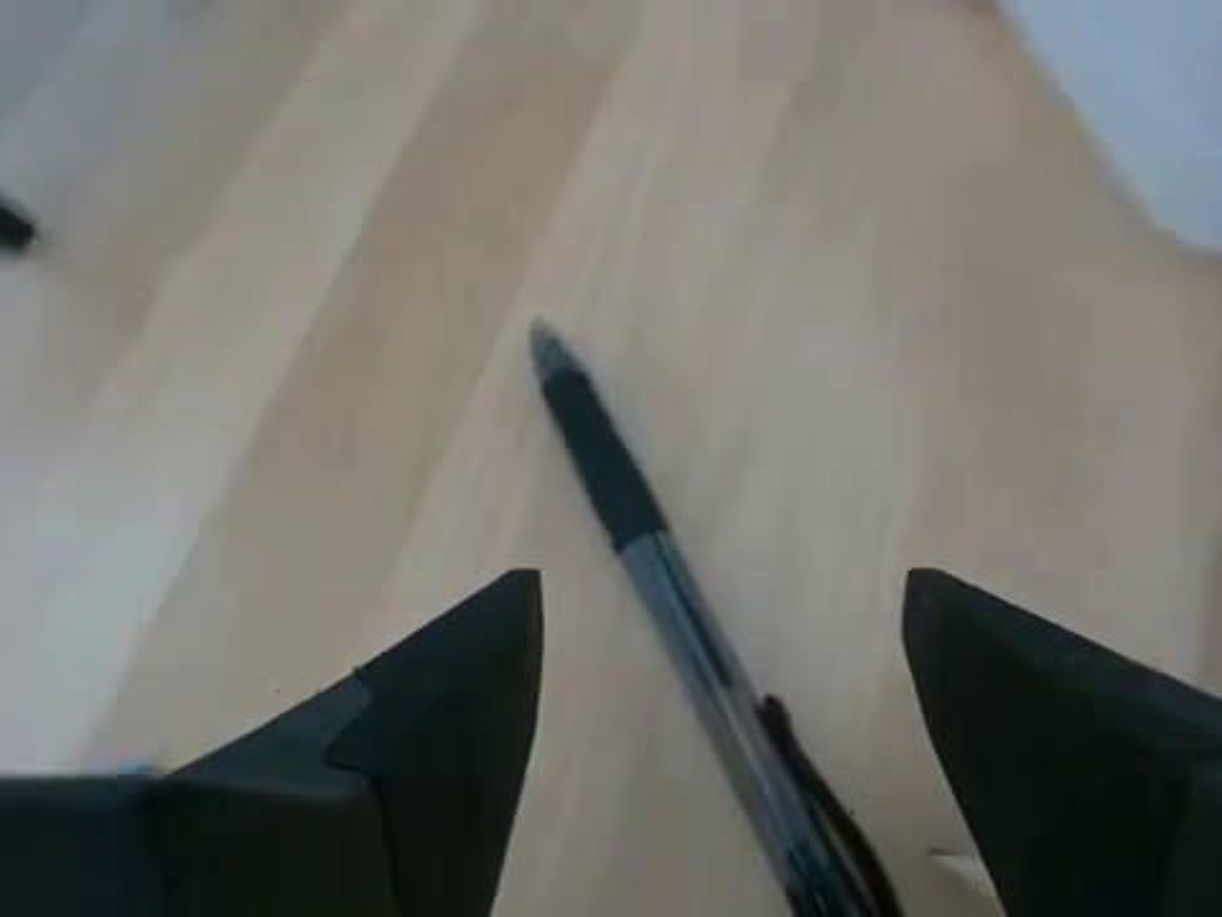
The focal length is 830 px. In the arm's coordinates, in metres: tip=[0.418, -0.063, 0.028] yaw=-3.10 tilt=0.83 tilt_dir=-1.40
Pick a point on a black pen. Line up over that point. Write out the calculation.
Black pen: pixel (660, 574)
Going straight down, the gripper lands at: (742, 667)
Gap right in the image ≈ -0.013 m
Gap up in the image ≈ 0.016 m
Image right, in the arm's axes = (cos(yaw), sin(yaw)) = (cos(-3.10), sin(-3.10)) = (-0.999, -0.042)
Image up, in the arm's axes = (-sin(yaw), cos(yaw)) = (0.042, -0.999)
Move = gap right × image right + gap up × image up = -0.013 × (-0.999, -0.042) + 0.016 × (0.042, -0.999) = (0.014, -0.015) m
New position = tip + move = (0.418, -0.063) + (0.014, -0.015) = (0.432, -0.078) m
Distance to move = √(0.014² + (-0.015)²) = 0.021 m
Lined up to begin with (within 0.02 m)? 0.021 ≥ 0.02, so no
